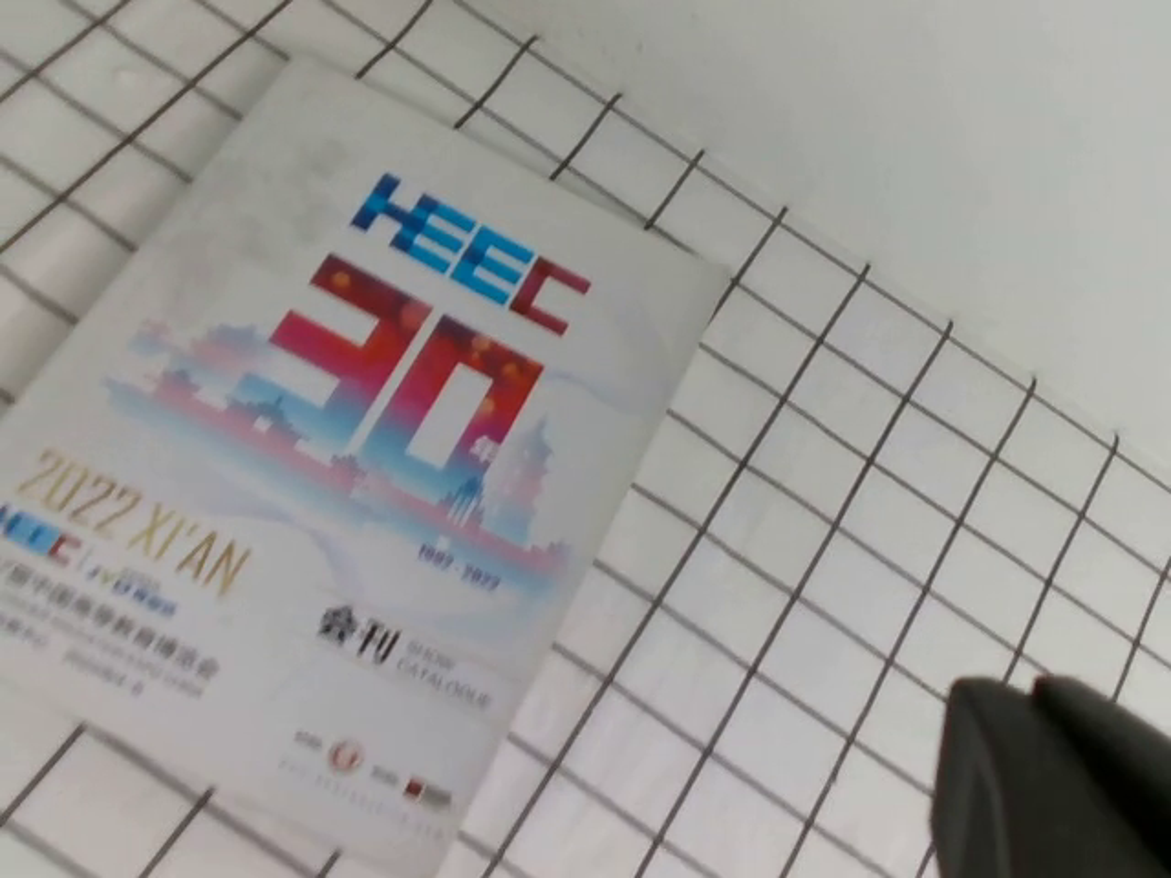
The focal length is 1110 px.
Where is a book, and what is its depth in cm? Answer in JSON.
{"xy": [346, 458], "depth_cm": 43.3}
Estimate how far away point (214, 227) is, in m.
0.453
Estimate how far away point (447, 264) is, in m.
0.477
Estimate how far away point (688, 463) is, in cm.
48.4
